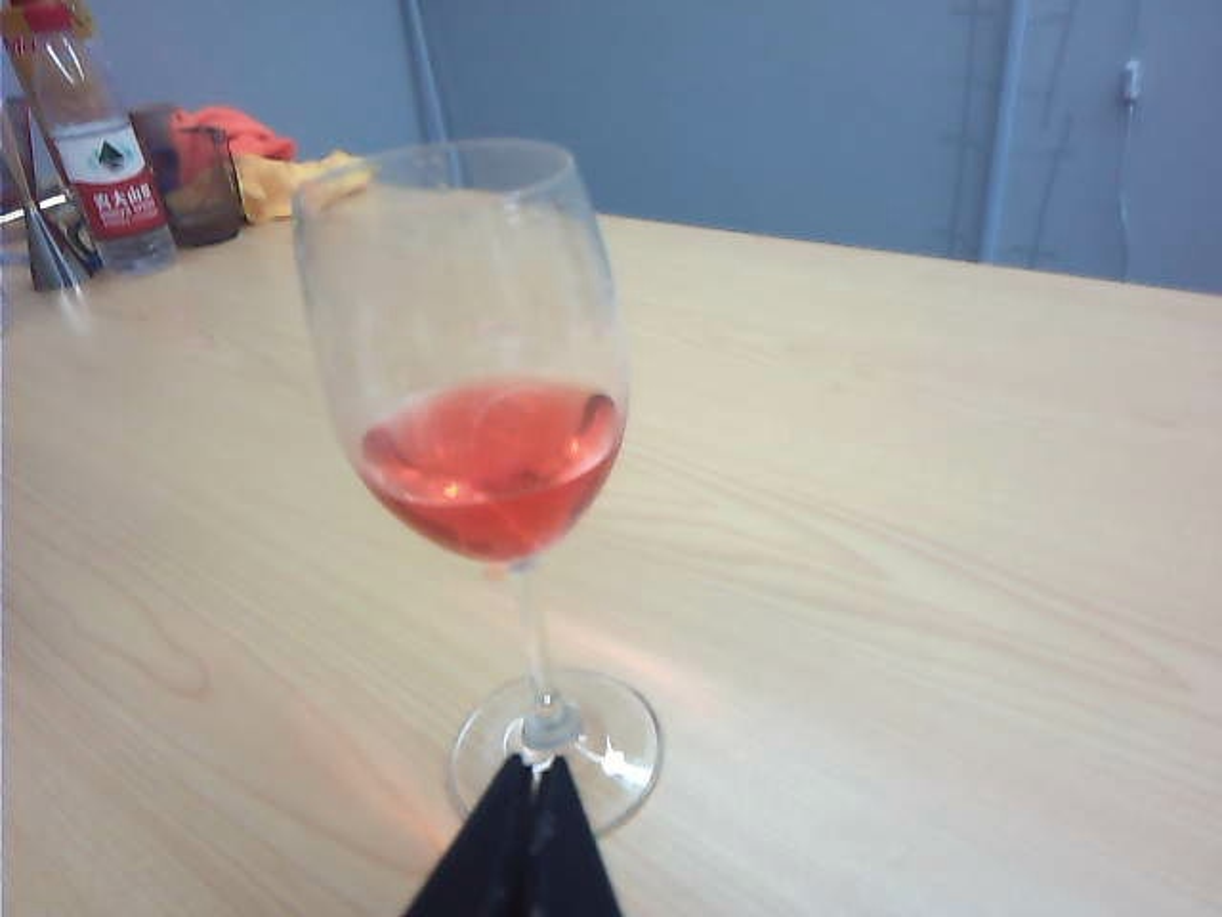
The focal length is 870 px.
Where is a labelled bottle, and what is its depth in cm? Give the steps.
Pixel: (90, 132)
Opposite edges: (56, 149), (129, 117)
Size in the image = sqrt((129 - 56)**2 + (149 - 117)**2) = 80 px
Physical size ~ 6.9 cm
Depth = focal length * physical size / size in the image = 870 * 6.9 / 80 = 75.0 cm
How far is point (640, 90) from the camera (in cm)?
208.1
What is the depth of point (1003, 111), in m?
1.66
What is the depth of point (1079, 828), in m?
0.27
